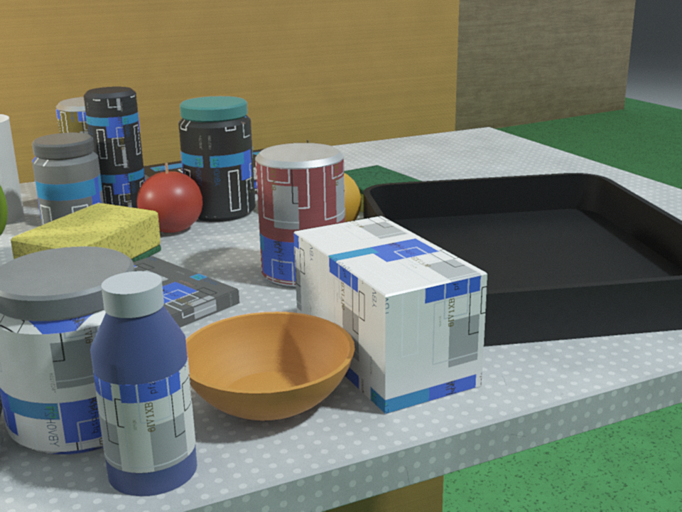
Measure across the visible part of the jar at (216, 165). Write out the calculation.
True size ≈ 13.1 cm
Edges: (213, 96), (220, 221)
Apparent size = sqrt((220 - 213)^2 + (221 - 96)^2) = 125 px
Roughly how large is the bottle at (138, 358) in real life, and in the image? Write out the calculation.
True size ≈ 11.9 cm
Edges: (130, 271), (153, 495)
Apparent size = sqrt((153 - 130)^2 + (495 - 271)^2) = 225 px
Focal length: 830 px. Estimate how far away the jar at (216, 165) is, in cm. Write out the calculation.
Distance from the camera = focal length * true size / apparent size = 830 * 13.1 / 125 = 87.0 cm
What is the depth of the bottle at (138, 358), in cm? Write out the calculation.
Distance from the camera = focal length * true size / apparent size = 830 * 11.9 / 225 = 43.9 cm
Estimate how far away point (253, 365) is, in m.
0.56
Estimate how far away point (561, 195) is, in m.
0.88
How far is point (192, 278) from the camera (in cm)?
69.2
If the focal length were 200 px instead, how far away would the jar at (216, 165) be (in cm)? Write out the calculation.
Distance from the camera = focal length * true size / apparent size = 200 * 13.1 / 125 = 21.0 cm
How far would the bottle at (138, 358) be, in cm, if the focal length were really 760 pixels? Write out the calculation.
Distance from the camera = focal length * true size / apparent size = 760 * 11.9 / 225 = 40.2 cm
